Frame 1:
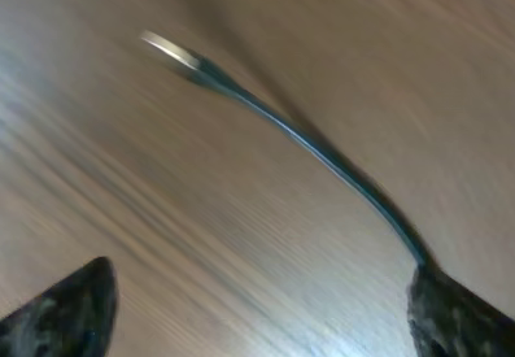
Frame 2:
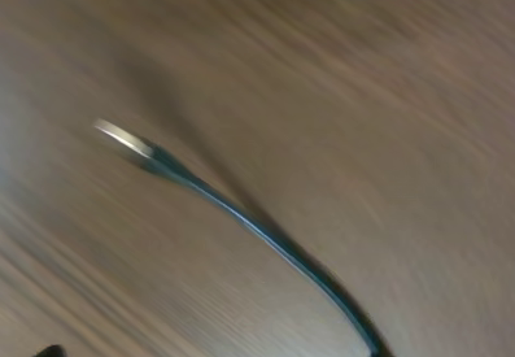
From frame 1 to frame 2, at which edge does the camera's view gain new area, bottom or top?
top
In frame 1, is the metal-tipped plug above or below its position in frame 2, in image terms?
above
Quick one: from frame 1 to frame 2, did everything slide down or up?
down
